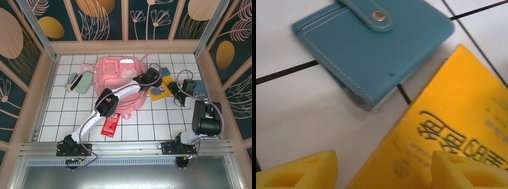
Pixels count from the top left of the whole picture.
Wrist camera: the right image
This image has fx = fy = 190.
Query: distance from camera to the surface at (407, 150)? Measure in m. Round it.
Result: 0.11 m
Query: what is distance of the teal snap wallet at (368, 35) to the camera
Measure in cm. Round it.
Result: 13 cm
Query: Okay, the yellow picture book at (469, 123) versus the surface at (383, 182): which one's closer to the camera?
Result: the surface at (383, 182)
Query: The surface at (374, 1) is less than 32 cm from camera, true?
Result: yes
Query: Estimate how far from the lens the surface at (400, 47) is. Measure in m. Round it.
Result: 0.13 m
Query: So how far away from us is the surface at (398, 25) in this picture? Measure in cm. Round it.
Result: 14 cm
